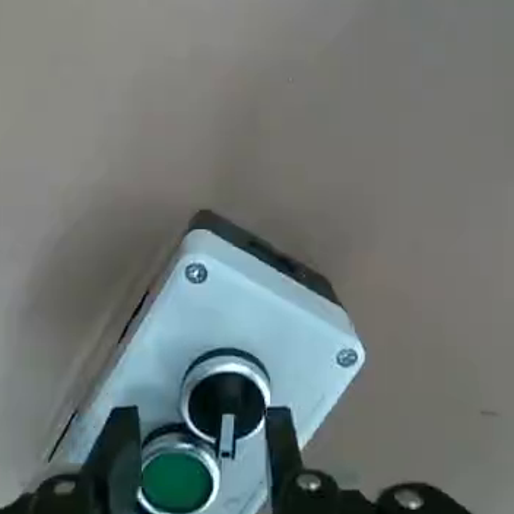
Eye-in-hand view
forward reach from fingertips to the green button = 2.3 centimetres
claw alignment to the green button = left 1.2 centimetres, down 2.8 centimetres
